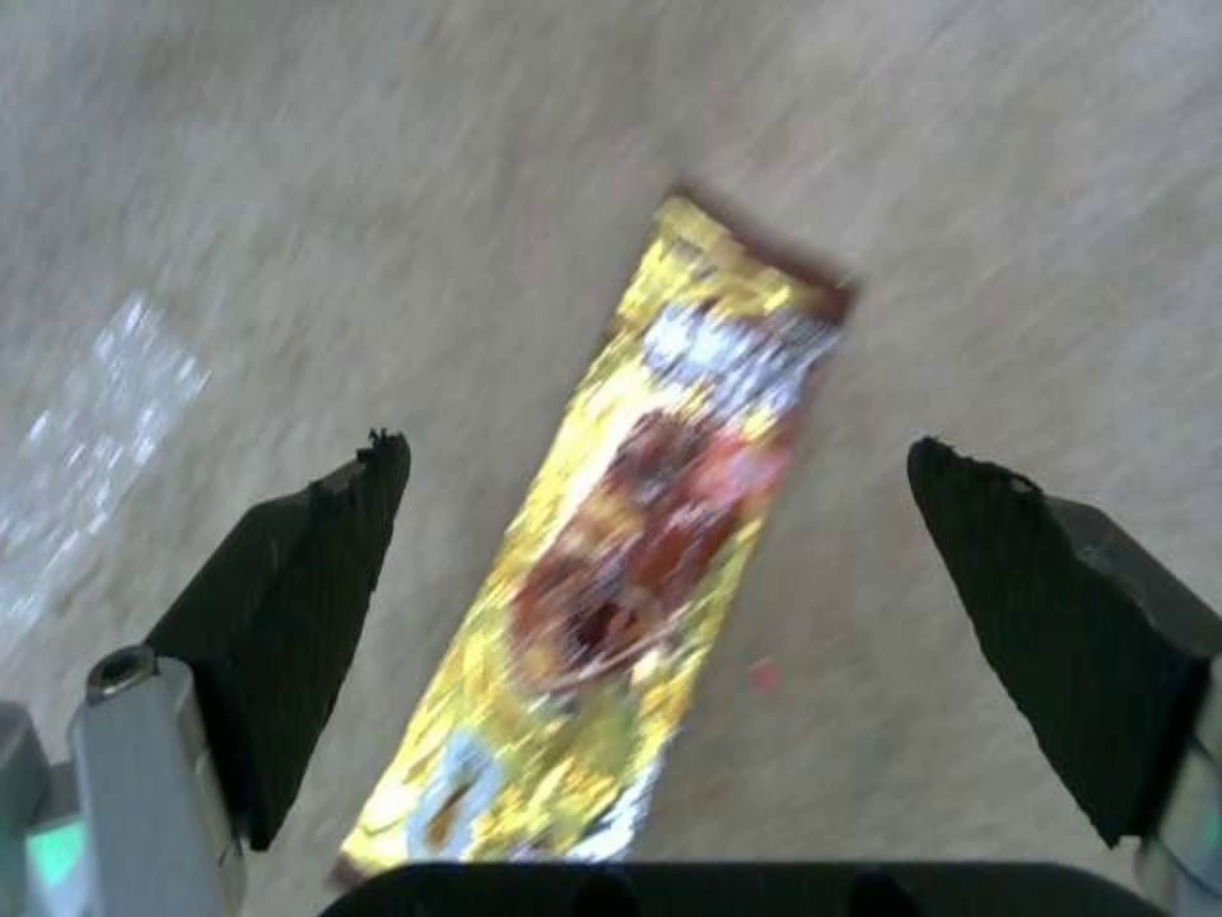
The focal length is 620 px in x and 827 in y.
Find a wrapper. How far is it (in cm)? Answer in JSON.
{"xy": [624, 600], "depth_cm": 20.1}
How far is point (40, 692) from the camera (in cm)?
21.8
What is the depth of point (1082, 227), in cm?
22.4
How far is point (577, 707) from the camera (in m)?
0.193
